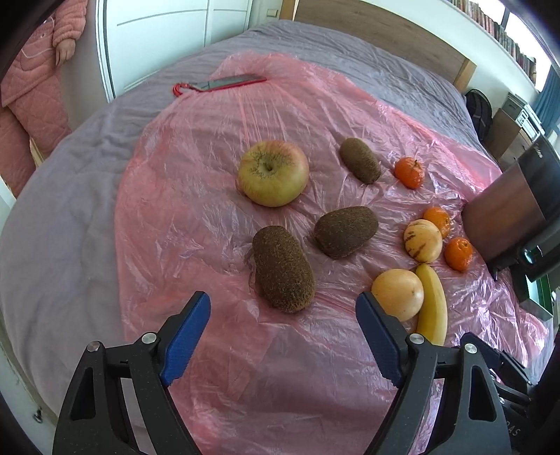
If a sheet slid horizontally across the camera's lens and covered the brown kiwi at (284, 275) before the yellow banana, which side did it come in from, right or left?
Left
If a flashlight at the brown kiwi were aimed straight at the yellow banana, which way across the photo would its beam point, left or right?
Right
